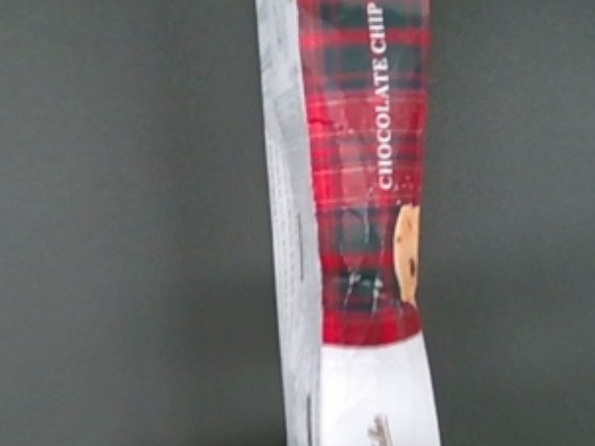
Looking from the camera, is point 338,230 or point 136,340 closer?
point 338,230

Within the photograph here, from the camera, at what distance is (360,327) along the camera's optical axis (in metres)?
0.212

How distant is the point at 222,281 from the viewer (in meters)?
0.279

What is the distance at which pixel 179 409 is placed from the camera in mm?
274

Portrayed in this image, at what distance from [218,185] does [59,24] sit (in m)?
0.078

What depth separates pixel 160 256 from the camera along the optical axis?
0.272 m

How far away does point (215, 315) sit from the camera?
0.912ft

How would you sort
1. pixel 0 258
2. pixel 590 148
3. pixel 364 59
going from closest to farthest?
pixel 364 59 < pixel 0 258 < pixel 590 148

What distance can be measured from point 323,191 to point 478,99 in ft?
0.377

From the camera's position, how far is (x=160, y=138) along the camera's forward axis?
27.2 cm

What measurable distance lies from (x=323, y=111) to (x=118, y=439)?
0.468 feet

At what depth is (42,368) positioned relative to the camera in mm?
261

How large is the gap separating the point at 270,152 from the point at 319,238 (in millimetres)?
74

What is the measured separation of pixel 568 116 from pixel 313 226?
0.142 m

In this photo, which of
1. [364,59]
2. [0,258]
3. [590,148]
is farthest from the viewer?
[590,148]

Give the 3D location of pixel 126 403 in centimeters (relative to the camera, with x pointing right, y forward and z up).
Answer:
(-6.2, 26.9, -6.6)

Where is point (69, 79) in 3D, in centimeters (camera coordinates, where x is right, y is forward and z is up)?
(-8.0, 26.4, 5.0)

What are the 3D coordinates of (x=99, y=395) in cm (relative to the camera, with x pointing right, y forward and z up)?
(-7.2, 26.6, -6.3)

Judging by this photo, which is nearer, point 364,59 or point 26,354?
point 364,59

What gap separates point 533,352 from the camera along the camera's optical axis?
310 mm

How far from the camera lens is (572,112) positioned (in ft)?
1.018

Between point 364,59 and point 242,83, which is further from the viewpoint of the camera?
point 242,83

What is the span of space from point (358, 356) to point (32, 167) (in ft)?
0.434
